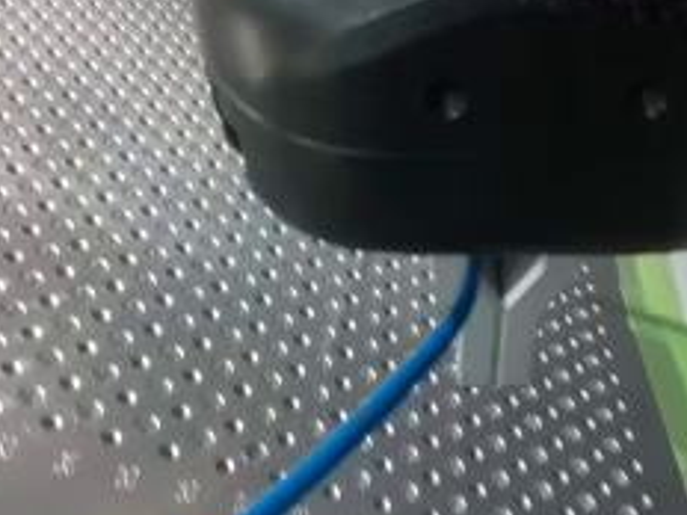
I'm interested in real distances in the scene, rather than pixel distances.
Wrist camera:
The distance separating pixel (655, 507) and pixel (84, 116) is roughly 34.0 cm.
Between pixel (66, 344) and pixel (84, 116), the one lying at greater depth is pixel (84, 116).
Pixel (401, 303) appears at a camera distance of 44.0 cm.
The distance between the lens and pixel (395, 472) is 34.7 cm.
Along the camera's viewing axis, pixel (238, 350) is 37.6 cm out.
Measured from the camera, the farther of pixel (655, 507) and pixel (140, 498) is pixel (655, 507).
